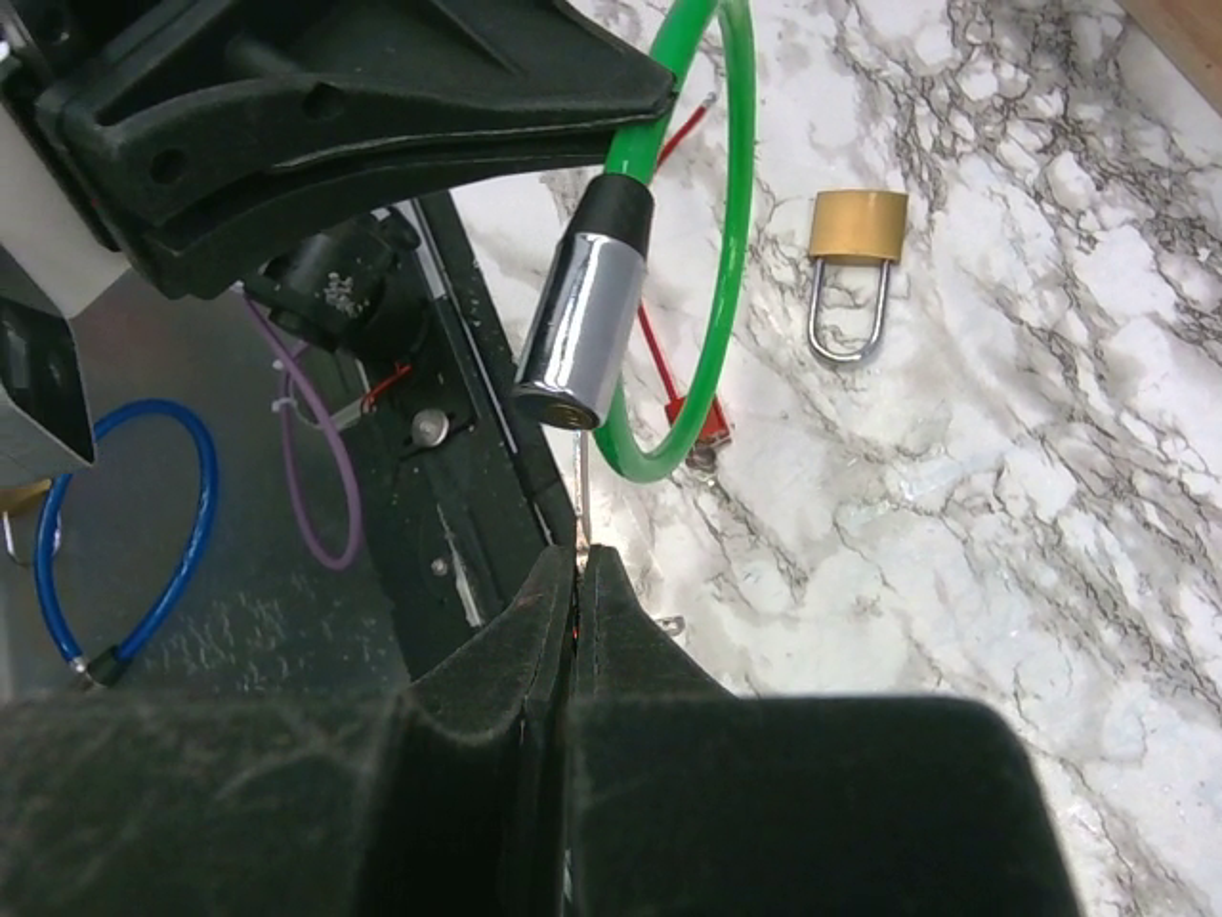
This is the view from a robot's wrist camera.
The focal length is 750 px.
In reality, the brass padlock at (x=860, y=228) is 4.6 cm wide.
